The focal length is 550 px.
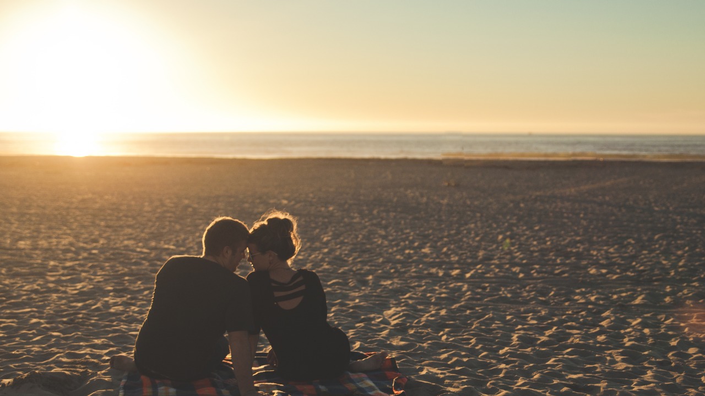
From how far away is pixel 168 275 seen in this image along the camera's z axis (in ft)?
13.0

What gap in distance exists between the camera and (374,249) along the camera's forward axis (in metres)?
11.4

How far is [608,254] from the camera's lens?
10789 millimetres

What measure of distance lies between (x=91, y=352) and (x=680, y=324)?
267 inches

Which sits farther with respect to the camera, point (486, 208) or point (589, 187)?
point (589, 187)

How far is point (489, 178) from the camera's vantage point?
2862cm

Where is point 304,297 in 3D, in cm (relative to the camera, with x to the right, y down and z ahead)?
(-38, 79, 434)

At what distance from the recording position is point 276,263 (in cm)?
425

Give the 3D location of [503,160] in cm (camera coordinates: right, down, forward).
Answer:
(1175, -293, 4272)

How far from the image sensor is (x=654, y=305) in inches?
298

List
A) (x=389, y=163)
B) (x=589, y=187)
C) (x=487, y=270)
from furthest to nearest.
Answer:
(x=389, y=163) → (x=589, y=187) → (x=487, y=270)

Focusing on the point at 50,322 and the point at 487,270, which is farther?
the point at 487,270

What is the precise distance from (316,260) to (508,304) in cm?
398

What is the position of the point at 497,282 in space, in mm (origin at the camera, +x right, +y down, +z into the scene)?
(2326, 1360, 8844)

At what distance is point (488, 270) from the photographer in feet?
31.7

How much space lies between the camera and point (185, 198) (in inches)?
784

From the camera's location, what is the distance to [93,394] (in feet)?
15.0

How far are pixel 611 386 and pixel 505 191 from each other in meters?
18.2

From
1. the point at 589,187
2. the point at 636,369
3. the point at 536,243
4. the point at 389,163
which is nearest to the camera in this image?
the point at 636,369

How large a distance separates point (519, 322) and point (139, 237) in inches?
351

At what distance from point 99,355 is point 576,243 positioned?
32.3 ft

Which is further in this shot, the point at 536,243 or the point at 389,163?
the point at 389,163

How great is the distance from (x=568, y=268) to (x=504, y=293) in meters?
2.28
